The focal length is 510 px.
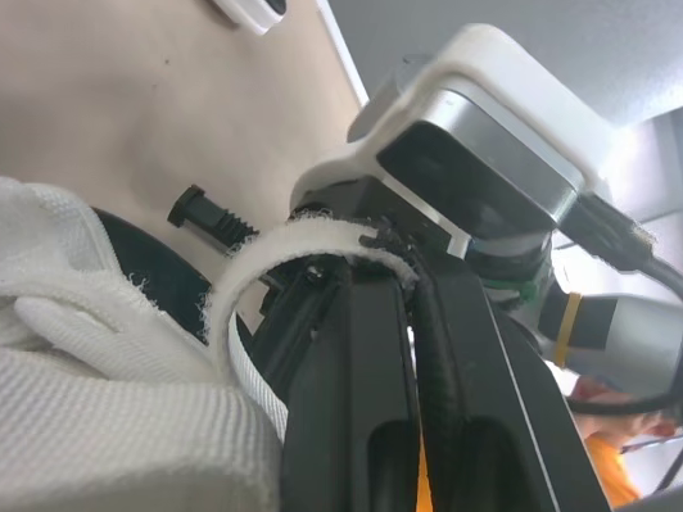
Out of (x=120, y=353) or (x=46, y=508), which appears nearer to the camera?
(x=46, y=508)

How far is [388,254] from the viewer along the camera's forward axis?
0.087 m

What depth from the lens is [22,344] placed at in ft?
0.308

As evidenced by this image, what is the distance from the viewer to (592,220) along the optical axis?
0.383 ft

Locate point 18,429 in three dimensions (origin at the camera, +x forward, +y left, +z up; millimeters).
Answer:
(63, 39, -21)

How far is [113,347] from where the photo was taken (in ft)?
0.316

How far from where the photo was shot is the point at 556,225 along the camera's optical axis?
0.348 ft

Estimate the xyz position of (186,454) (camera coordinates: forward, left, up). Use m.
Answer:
(0.061, 0.019, -0.024)

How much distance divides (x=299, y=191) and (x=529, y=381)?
0.120 m

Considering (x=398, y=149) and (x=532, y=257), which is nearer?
(x=398, y=149)

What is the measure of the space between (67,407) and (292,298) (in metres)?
0.079

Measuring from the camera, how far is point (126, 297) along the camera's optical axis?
0.344 feet

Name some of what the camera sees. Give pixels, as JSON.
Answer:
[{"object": "strap", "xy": [281, 250]}]

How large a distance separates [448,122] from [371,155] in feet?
0.119

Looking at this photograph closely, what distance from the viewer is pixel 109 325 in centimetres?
9.9

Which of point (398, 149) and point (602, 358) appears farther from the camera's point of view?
point (602, 358)

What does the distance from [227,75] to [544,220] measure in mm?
224

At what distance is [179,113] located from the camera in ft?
0.705
